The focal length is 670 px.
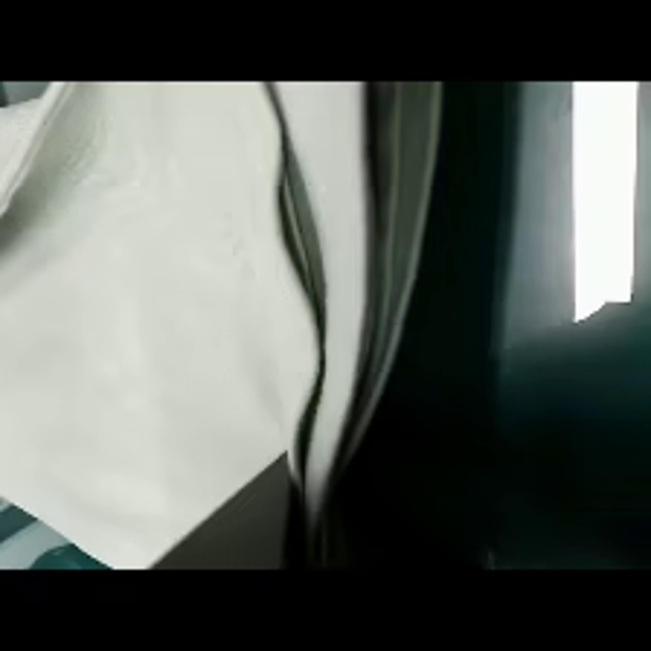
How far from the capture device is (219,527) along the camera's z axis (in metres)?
0.12

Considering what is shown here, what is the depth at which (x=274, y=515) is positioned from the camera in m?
0.12

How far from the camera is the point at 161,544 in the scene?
22.2cm

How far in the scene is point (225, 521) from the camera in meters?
0.12
